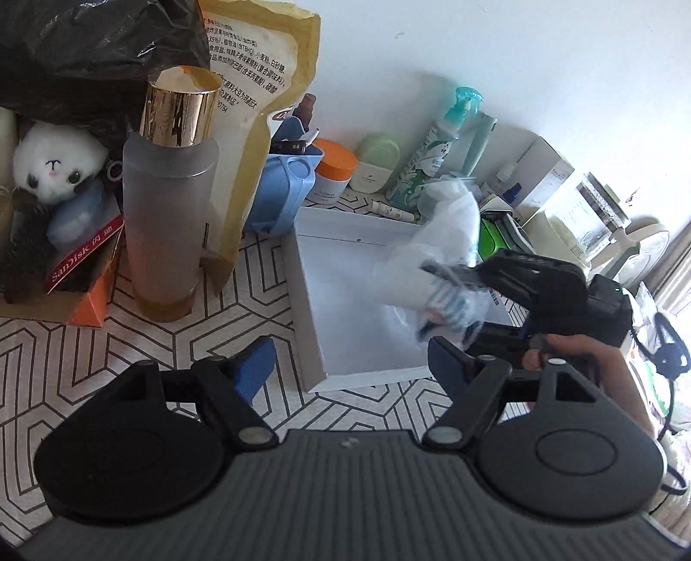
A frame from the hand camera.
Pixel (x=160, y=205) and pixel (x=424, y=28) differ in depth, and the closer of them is pixel (x=160, y=205).
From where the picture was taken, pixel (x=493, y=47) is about 0.33 m away.
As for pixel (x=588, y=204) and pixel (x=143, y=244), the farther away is pixel (x=588, y=204).
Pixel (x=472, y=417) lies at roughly 0.06 m from the camera.
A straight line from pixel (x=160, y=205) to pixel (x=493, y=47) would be 0.44 m long.
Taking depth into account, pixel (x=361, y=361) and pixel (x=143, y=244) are 0.21 m apart.
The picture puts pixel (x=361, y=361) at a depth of 0.29 m.
